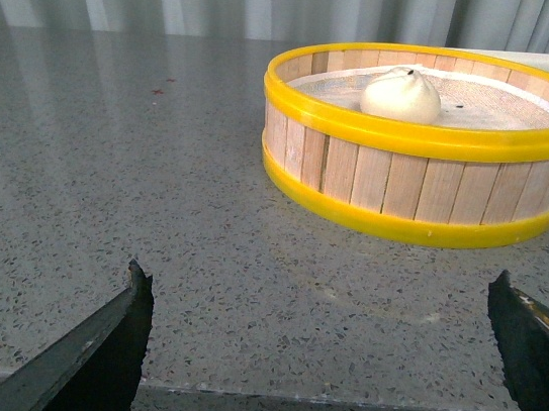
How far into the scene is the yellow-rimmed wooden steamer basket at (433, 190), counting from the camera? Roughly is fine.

20 cm.

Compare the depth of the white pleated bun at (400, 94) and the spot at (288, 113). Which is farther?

The white pleated bun at (400, 94).

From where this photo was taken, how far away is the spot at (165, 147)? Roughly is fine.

32 cm.

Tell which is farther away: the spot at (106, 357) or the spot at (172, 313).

The spot at (172, 313).

